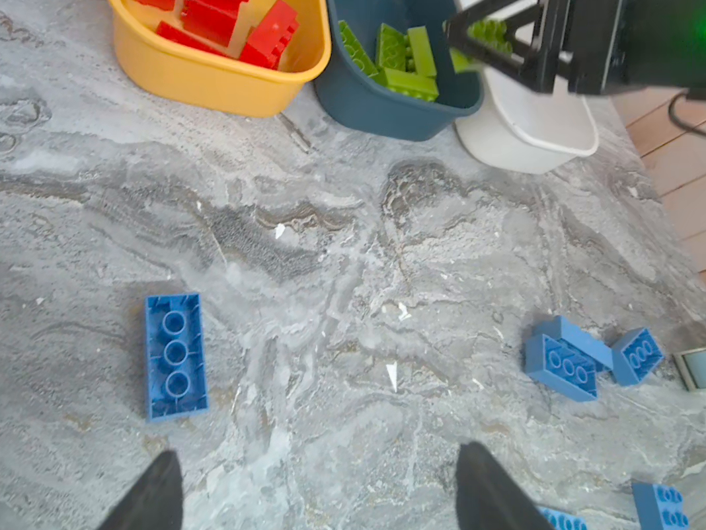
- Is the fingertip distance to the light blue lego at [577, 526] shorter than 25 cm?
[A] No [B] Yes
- [A]
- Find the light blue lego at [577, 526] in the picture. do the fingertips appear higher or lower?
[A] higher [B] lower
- [A]
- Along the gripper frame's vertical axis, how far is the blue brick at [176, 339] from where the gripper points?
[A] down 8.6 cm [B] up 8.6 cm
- [A]
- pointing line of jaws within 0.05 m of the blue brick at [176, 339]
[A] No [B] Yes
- [A]
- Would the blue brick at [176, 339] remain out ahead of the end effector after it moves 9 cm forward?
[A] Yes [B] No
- [A]
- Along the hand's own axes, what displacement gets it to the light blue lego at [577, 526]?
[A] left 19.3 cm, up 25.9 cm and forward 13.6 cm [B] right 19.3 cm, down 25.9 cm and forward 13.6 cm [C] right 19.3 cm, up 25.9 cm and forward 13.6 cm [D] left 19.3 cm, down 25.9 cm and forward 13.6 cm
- [B]
